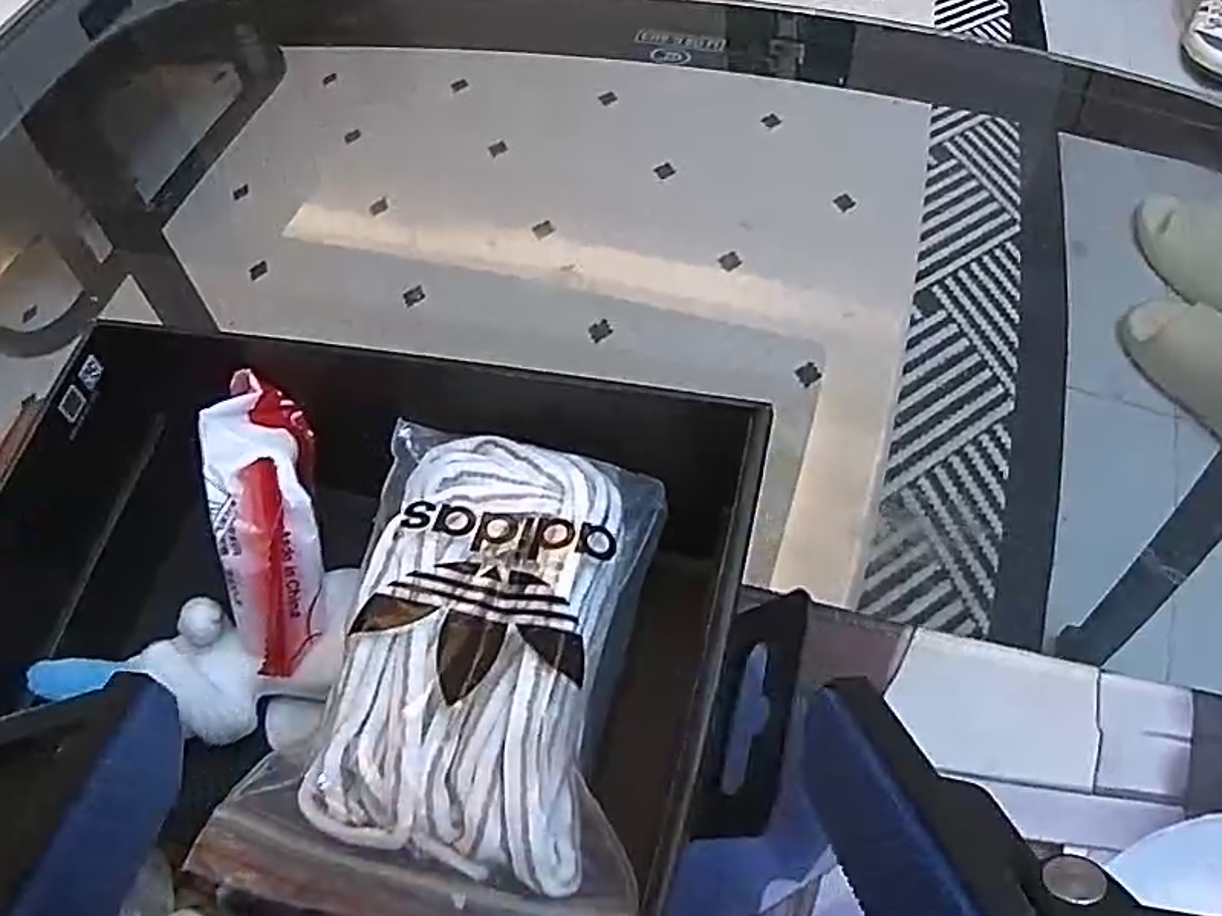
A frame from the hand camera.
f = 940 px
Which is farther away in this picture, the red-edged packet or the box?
box

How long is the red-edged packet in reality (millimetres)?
74

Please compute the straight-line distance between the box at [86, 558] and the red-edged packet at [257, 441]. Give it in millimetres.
79

